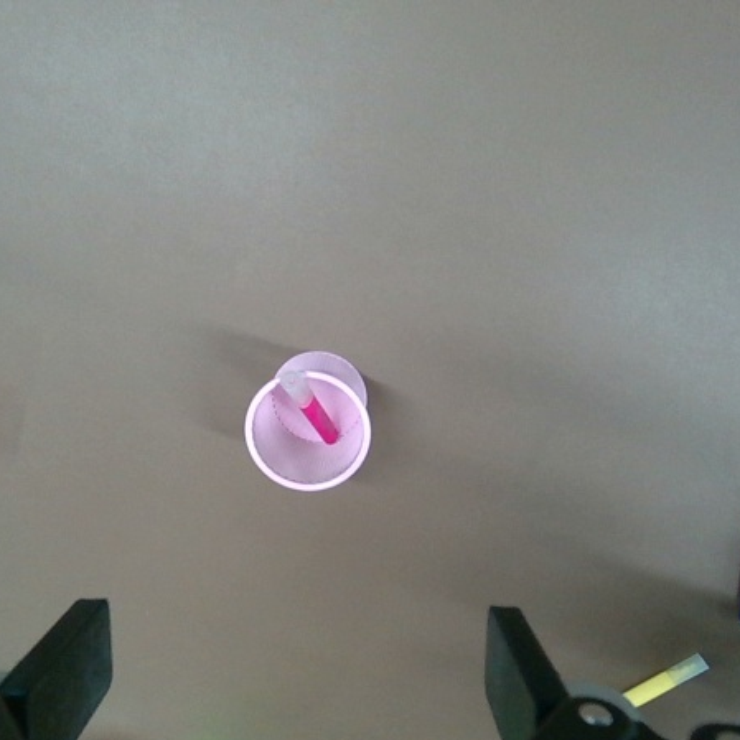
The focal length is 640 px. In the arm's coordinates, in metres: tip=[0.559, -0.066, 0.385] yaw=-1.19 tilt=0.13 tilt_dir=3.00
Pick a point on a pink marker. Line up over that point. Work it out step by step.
Pink marker: pixel (292, 379)
Going straight down, the gripper lands at: (354, 393)
Offset right in the picture: about -0.038 m
Offset up in the picture: about 0.024 m
Picture right, in the arm's axes = (cos(yaw), sin(yaw)) = (cos(-1.19), sin(-1.19)) = (0.372, -0.928)
Picture up, in the arm's axes = (-sin(yaw), cos(yaw)) = (0.928, 0.372)
Move = offset right * picture right + offset up * picture up = -0.038 * (0.372, -0.928) + 0.024 * (0.928, 0.372) = (0.008, 0.044) m
Target = tip + move = (0.559, -0.066) + (0.008, 0.044) = (0.567, -0.022) m
Distance to move = sqrt(0.008^2 + 0.044^2) = 0.045 m
Lined up before the move (within 0.02 m)? 0.045 >= 0.02, so no
